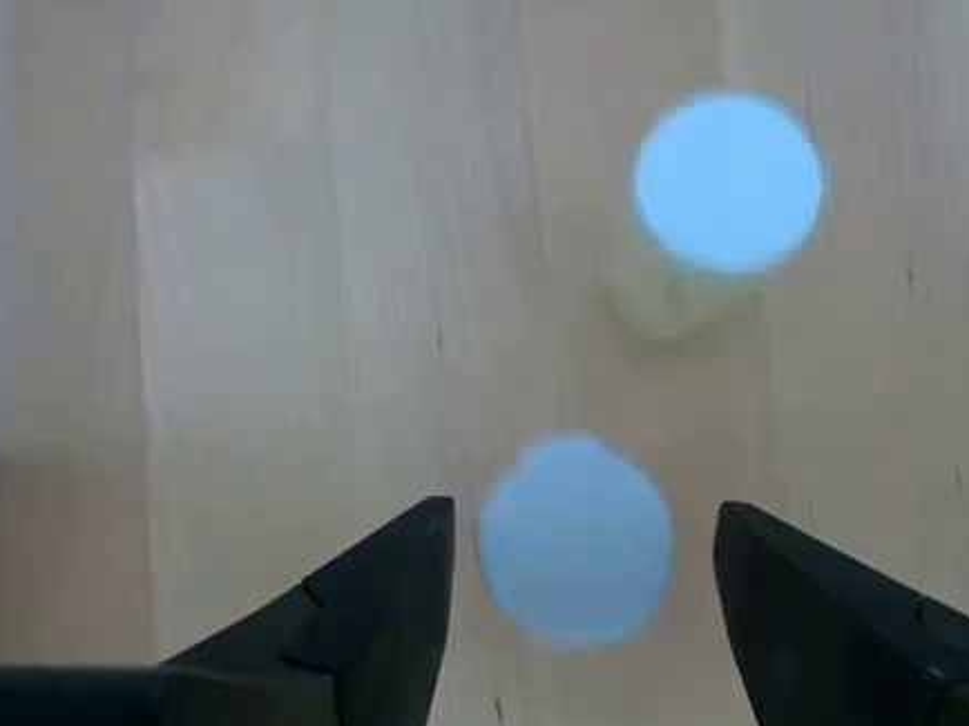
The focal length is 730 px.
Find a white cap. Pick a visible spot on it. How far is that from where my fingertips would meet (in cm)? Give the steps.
Where the fingertips would meet: pixel (588, 535), depth ≈ 11.0 cm
White cap: pixel (726, 188), depth ≈ 9.9 cm
Forward = object depth - fingertip depth = 9.9 - 11.0 = -1.1 cm
Right of the fingertips ≈ 1.8 cm
Down from the fingertips ≈ -4.9 cm
Total distance = √(forward² + right² + down²) = √((-1.1)² + 1.8² + (-4.9)²) = 5.3 cm
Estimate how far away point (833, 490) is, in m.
0.156
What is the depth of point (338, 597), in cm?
7.3
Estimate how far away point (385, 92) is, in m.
0.168
